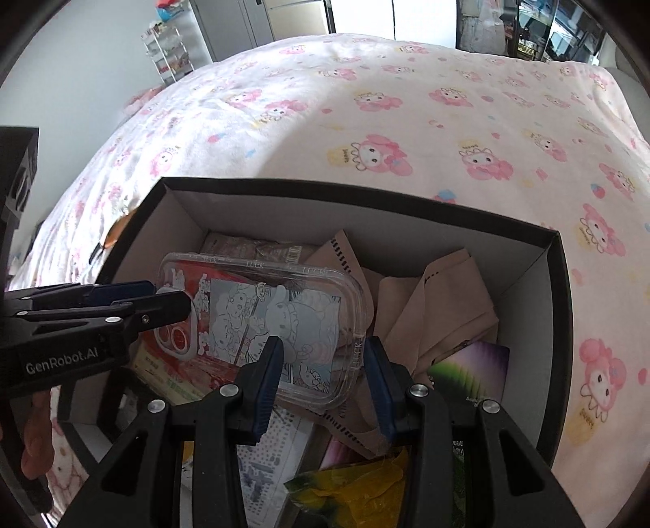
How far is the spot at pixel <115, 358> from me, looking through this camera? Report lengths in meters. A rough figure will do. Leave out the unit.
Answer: 0.07
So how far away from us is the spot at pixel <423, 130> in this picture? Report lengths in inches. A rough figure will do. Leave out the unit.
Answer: 12
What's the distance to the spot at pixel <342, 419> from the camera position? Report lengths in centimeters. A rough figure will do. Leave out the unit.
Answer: 13
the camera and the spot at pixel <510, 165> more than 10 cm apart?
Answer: yes
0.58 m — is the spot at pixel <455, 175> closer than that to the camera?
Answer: yes
